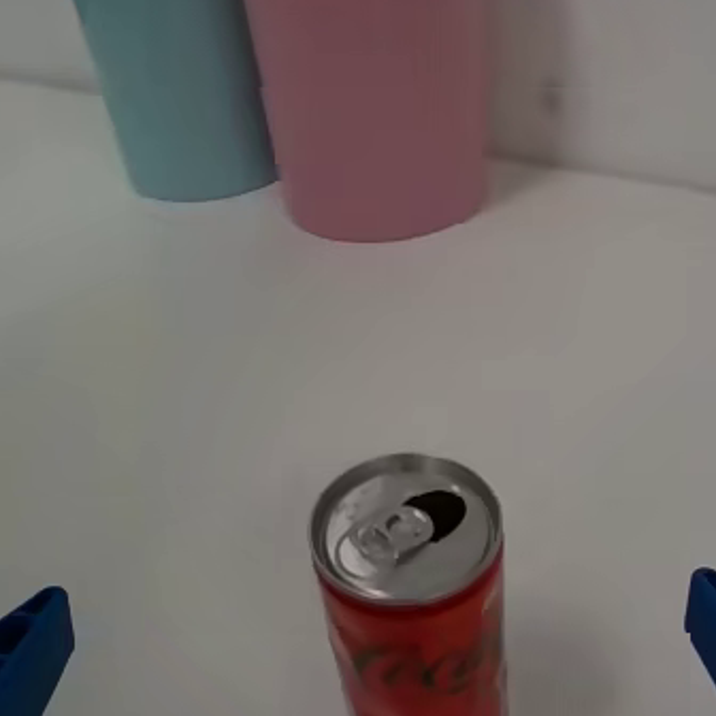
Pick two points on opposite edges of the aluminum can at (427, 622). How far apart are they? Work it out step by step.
True size ≈ 4.9 cm
Edge pixels: (326, 624), (503, 621)
Apparent size = √((503 - 326)² + (624 - 621)²) = 177 px
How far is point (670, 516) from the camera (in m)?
0.348
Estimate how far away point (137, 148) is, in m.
0.640
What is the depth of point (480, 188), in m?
0.585
